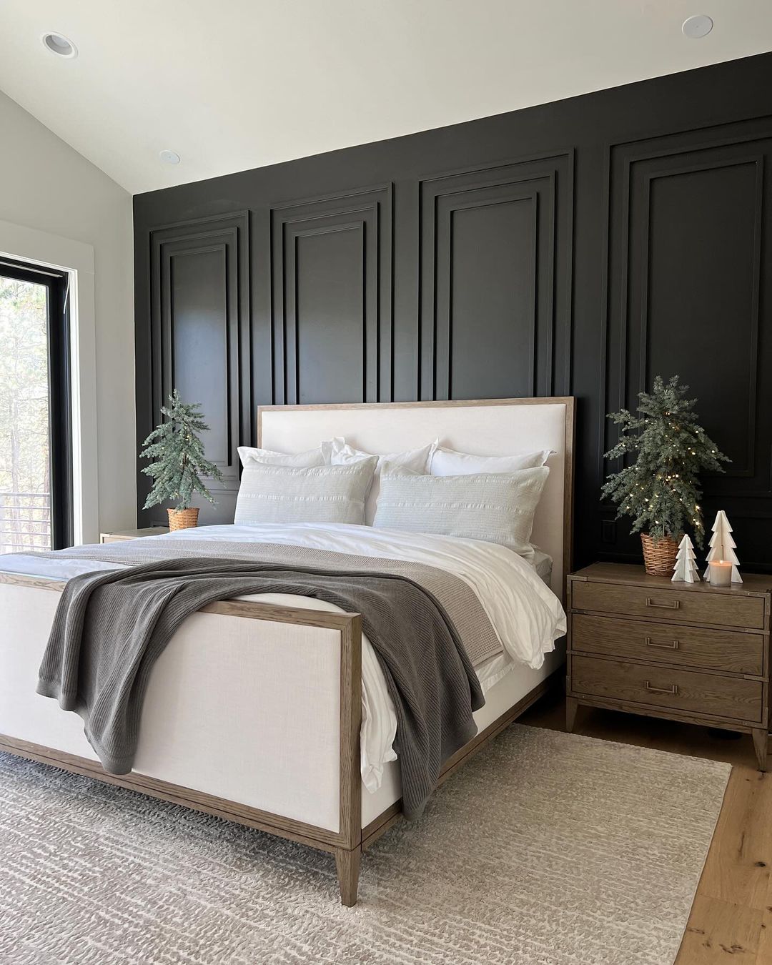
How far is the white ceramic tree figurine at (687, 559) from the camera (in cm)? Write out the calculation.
Endpoints: (685, 534), (696, 582)
Physical span ≈ 19.2 cm
Span in the image = √((696 - 685)² + (582 - 534)²) = 49 px
Focal length ≈ 770 px
Distance from the camera = focal length · physical span / span in the image = 770 · 19.2 / 49 = 301.7 cm
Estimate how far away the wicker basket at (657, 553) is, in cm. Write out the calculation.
Endpoints: (667, 536), (667, 577)
Physical span ≈ 16.8 cm
Span in the image = 577 - 536 = 41 px
Distance from the camera = focal length · physical span / span in the image = 770 · 16.8 / 41 = 315.5 cm
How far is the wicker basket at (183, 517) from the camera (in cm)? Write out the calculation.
Endpoints: (167, 518), (198, 518)
Physical span ≈ 18.5 cm
Span in the image = 198 - 167 = 31 px
Distance from the camera = focal length · physical span / span in the image = 770 · 18.5 / 31 = 459.5 cm
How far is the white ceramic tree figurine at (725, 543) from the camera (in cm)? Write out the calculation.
Endpoints: (717, 513), (716, 583)
Physical span ≈ 27.3 cm
Span in the image = √((717 - 716)² + (583 - 513)²) = 70 px
Distance from the camera = focal length · physical span / span in the image = 770 · 27.3 / 70 = 300.3 cm
